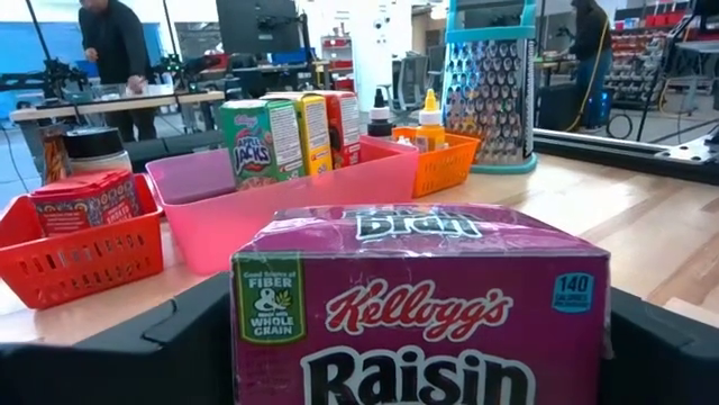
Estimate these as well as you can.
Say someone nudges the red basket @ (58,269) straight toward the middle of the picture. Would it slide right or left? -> right
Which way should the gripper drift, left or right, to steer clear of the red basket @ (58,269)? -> right
